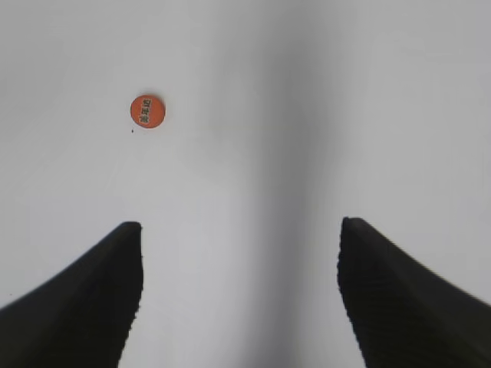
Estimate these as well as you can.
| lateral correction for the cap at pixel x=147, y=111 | left |
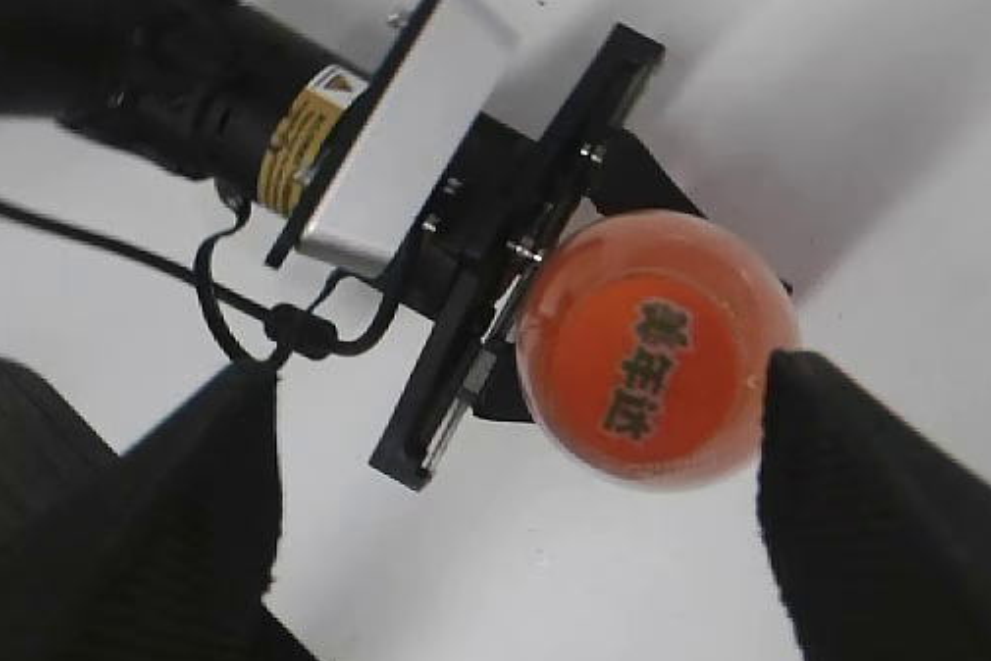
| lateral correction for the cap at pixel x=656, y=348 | right |
